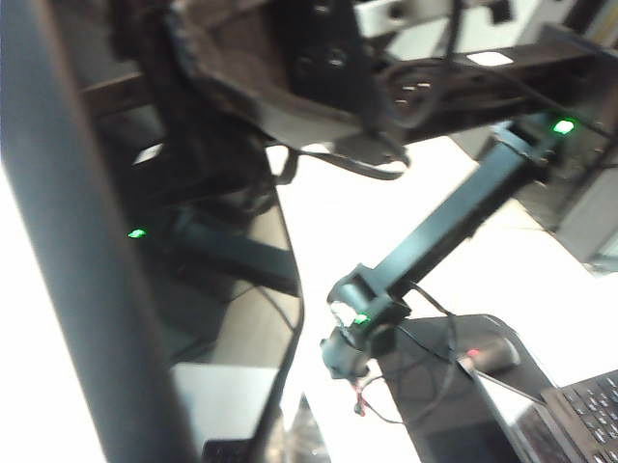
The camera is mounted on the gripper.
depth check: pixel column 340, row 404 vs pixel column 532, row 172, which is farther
pixel column 340, row 404
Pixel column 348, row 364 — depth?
~54.2 centimeters
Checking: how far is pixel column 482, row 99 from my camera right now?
~35.0 centimeters
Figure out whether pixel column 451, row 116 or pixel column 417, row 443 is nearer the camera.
pixel column 451, row 116
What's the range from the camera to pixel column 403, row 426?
~52.9 centimeters
